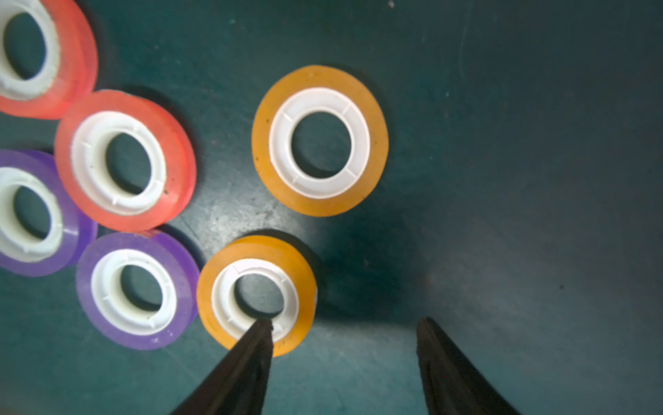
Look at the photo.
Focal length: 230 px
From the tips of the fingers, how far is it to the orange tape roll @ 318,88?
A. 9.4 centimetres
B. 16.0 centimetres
A.
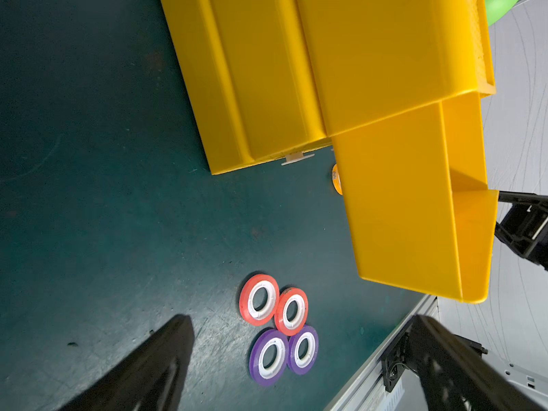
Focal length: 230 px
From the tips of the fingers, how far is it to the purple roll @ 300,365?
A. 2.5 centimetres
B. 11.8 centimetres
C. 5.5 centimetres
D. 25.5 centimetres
D.
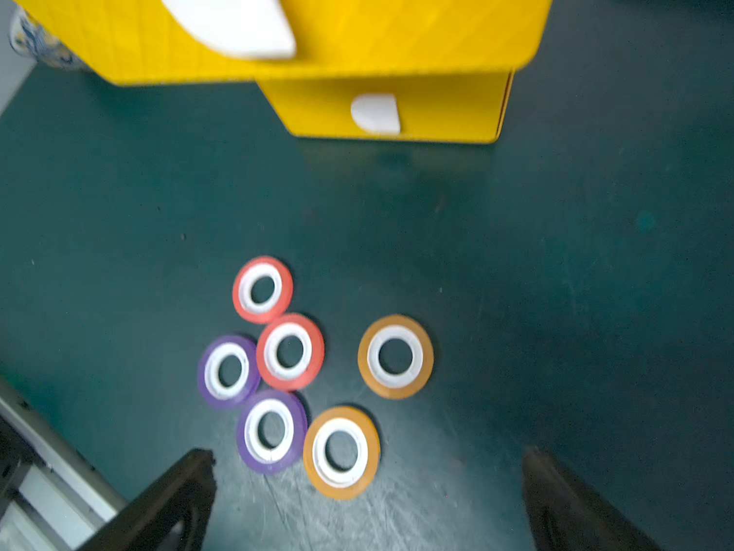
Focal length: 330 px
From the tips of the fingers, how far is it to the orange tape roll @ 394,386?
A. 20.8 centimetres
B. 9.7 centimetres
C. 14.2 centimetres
C.
